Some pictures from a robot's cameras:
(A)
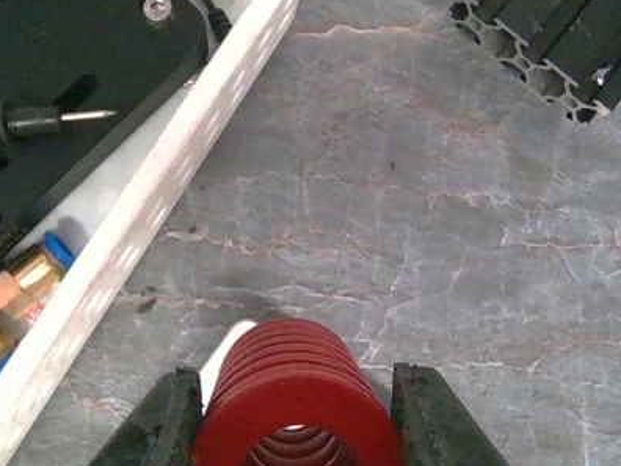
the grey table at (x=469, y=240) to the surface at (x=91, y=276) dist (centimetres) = 14
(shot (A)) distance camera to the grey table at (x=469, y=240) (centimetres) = 22
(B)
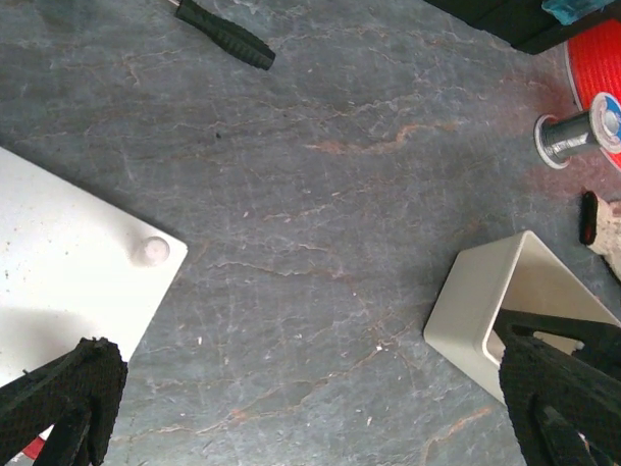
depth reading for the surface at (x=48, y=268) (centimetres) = 22
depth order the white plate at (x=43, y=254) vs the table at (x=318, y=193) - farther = table
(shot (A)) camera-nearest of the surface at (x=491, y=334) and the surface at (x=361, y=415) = surface at (x=361, y=415)
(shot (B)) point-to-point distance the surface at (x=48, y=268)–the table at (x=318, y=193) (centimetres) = 19
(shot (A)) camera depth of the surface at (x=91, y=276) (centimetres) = 12
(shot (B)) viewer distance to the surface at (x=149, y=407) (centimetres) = 24
